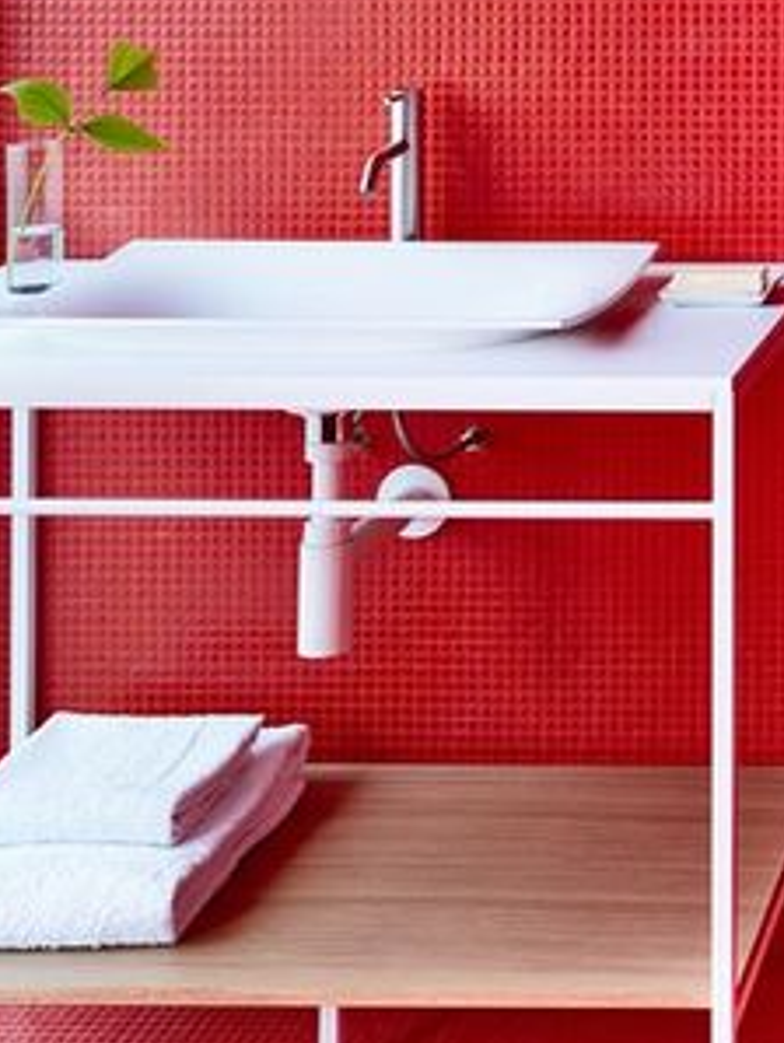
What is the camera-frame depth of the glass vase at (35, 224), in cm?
312.7
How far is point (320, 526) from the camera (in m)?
3.162
